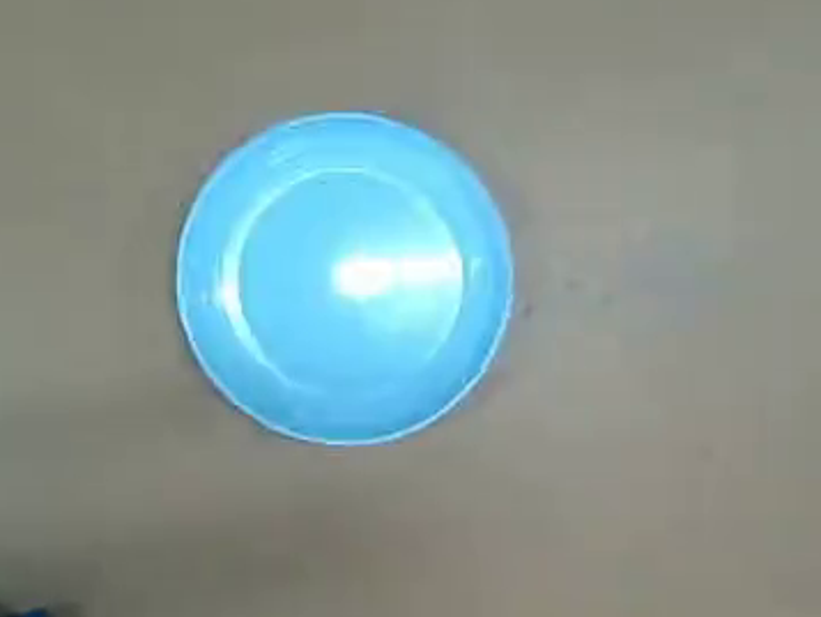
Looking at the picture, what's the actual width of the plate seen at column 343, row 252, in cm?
Roughly 19.7 centimeters.
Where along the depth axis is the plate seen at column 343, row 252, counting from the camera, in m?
The depth is 0.542 meters.
